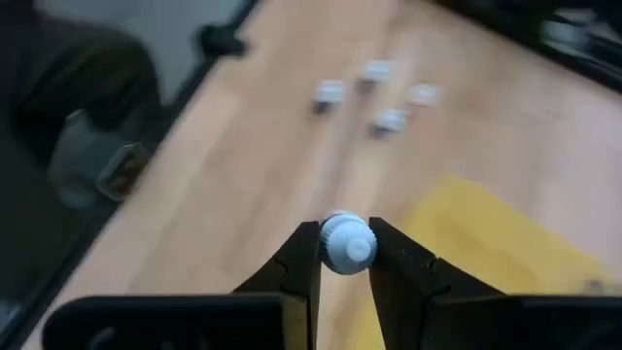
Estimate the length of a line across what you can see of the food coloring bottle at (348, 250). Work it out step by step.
True size ≈ 1.8 cm
Edges: (348, 212), (348, 274)
Size in pixels = 274 − 212 = 62 px
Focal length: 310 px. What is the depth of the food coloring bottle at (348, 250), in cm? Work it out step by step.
Distance = focal length × true size ÷ size in pixels = 310 × 1.8 ÷ 62 = 9.0 cm
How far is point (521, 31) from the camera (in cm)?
45.6
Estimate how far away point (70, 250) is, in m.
0.252
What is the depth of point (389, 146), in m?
0.357
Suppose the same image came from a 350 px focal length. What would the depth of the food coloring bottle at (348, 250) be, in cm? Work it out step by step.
Distance = focal length × true size ÷ size in pixels = 350 × 1.8 ÷ 62 = 10.2 cm
